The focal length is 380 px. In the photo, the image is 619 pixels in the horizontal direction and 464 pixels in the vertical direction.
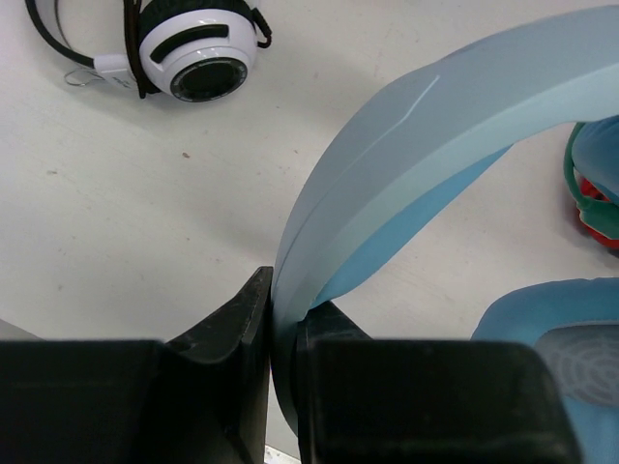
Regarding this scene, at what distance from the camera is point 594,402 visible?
0.144m

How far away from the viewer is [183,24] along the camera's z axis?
0.272 metres

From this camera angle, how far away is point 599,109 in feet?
0.213

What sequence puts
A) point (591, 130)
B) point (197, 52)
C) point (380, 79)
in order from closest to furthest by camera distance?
point (591, 130) → point (197, 52) → point (380, 79)

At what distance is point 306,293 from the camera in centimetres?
9.2

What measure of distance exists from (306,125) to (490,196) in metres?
0.215

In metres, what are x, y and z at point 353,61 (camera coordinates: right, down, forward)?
(0.053, -0.181, 0.393)

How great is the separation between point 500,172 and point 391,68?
16.5 centimetres

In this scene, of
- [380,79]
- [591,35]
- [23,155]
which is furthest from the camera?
[380,79]

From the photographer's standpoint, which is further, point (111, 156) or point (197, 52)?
point (111, 156)

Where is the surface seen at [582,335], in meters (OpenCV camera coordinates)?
(0.123, 0.044, 0.165)

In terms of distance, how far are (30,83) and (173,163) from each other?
14.5cm

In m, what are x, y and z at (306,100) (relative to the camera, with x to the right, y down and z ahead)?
(0.004, -0.137, 0.383)

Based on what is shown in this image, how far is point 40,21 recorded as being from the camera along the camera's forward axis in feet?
1.033

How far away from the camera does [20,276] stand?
1.101 ft

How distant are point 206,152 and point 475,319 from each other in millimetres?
327

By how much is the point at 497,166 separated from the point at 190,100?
12.88 inches

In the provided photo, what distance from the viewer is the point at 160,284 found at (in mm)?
354

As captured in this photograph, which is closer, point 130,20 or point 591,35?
point 591,35

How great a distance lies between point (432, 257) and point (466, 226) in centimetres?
5.2

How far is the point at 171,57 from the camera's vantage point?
0.936 feet

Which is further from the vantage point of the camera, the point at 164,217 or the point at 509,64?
the point at 164,217

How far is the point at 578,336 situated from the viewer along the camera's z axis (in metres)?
0.165
